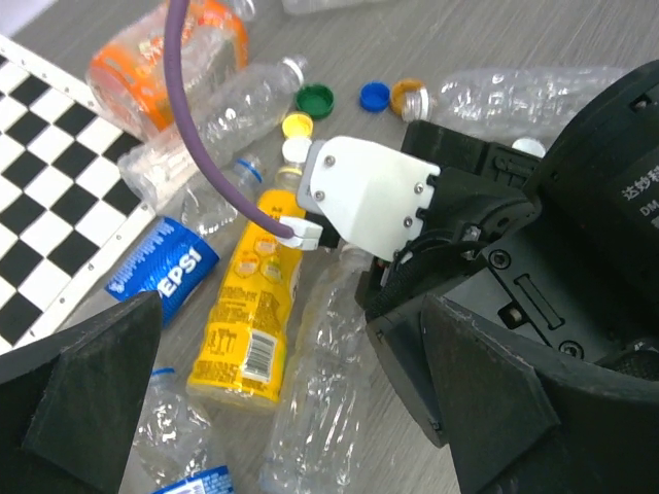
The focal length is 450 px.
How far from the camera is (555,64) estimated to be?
49.8 centimetres

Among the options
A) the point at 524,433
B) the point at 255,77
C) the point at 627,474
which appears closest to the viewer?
the point at 627,474

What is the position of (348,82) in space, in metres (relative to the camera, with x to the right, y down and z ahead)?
(0.020, -0.177, 0.482)

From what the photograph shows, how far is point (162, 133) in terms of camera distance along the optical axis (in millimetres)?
386

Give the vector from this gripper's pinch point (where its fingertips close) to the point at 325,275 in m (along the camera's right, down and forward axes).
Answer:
(0.011, 0.004, 0.210)

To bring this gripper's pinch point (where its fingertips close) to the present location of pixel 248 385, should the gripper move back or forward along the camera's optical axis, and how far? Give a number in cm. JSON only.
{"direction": "forward", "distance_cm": 14.2}

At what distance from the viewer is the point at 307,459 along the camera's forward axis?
292 millimetres

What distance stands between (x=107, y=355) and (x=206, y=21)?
0.405 m

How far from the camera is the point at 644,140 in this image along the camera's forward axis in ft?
0.394

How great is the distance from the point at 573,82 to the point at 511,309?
349 millimetres

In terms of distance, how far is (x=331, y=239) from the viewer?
246mm

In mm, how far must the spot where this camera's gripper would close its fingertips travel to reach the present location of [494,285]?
72

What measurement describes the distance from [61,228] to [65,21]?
0.284 m

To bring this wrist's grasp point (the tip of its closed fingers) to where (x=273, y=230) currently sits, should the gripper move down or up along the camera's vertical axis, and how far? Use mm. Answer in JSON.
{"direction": "up", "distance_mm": 27}

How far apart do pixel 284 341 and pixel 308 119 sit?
23.2cm

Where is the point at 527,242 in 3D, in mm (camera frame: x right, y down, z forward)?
(69, -2, 161)

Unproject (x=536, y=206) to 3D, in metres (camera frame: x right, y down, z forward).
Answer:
(0.075, -0.015, 0.166)

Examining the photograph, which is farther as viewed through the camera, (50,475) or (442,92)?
(442,92)

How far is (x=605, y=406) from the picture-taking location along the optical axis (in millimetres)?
65

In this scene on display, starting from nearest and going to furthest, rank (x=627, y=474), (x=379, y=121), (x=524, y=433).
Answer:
(x=627, y=474) → (x=524, y=433) → (x=379, y=121)

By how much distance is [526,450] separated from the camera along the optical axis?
86mm

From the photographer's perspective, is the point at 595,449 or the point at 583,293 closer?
the point at 595,449

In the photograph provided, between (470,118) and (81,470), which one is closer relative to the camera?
(81,470)

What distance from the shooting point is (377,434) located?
347 millimetres

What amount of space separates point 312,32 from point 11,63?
34.8 cm

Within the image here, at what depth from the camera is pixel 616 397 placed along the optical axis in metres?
0.064

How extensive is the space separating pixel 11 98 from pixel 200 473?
44.8 centimetres
